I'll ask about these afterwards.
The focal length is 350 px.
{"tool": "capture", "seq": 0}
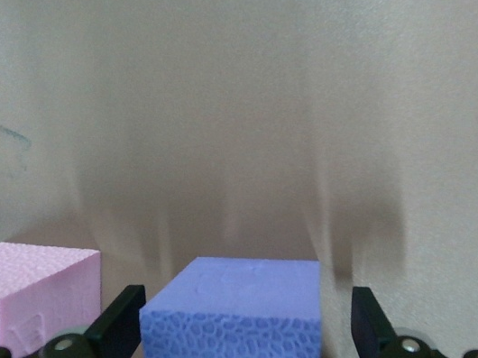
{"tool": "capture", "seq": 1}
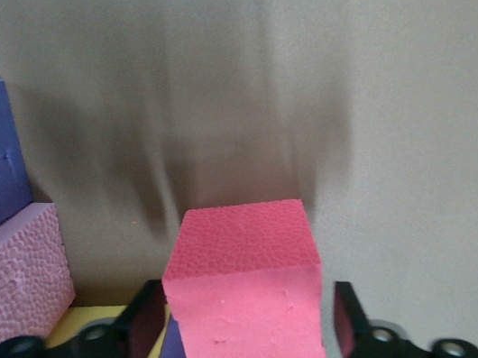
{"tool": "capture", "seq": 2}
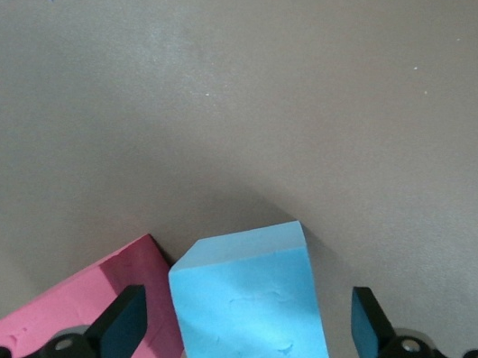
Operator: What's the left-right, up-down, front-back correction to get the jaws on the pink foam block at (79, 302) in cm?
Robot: left 7.2 centimeters, up 0.9 centimeters and back 1.6 centimeters
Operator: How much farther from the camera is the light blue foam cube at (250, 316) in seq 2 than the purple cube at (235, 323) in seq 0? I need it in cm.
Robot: 3.8 centimeters
